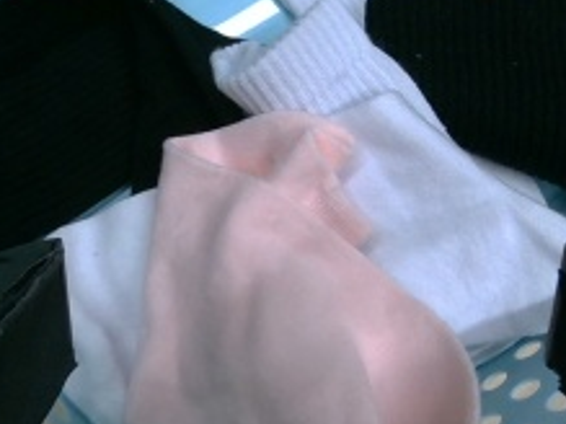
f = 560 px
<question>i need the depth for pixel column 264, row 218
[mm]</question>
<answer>About 148 millimetres</answer>
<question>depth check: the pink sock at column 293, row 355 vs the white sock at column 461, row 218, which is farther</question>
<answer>The white sock</answer>
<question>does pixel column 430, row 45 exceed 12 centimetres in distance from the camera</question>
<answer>Yep</answer>
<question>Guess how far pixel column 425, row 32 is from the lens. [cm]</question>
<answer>About 17.7 centimetres</answer>
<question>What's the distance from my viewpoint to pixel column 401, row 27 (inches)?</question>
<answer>About 7.0 inches</answer>
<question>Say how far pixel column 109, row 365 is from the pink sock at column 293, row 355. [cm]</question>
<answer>About 6.1 centimetres</answer>
